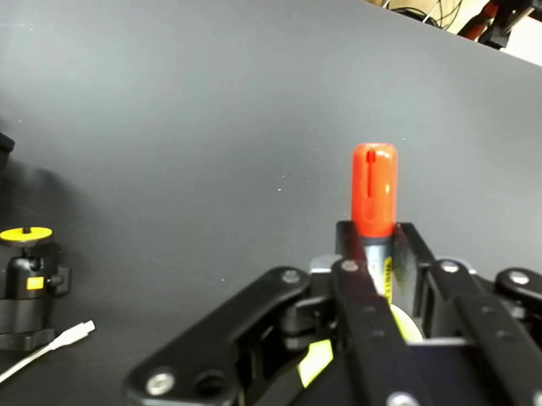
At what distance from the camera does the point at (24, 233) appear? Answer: 33.3 centimetres
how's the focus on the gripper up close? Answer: A bit soft
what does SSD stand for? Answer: Solid-state drive
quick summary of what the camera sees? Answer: A black gripper is over a dark grey surface with an orange-red capped marker at its jaws, and a small black mount and a white cable are off to the left.
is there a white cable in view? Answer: Yes, a white cable end is at the lower left.
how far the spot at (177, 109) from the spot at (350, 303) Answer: 33.1 centimetres
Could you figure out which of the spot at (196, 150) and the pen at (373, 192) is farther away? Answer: The spot at (196, 150)
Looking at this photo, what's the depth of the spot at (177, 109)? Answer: 39.3 centimetres
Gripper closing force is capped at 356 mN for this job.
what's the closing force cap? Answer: 356 mN
